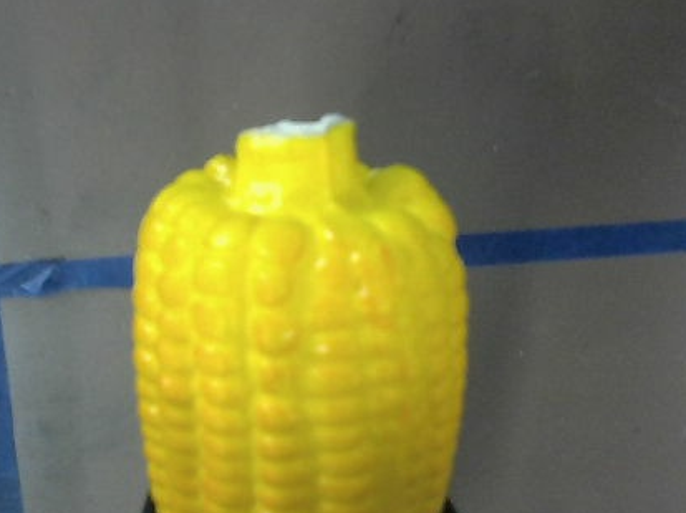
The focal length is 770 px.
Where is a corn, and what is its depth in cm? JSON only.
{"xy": [302, 277], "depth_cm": 9.6}
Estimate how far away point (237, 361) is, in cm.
10.0
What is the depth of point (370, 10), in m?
0.207
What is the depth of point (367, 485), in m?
0.103
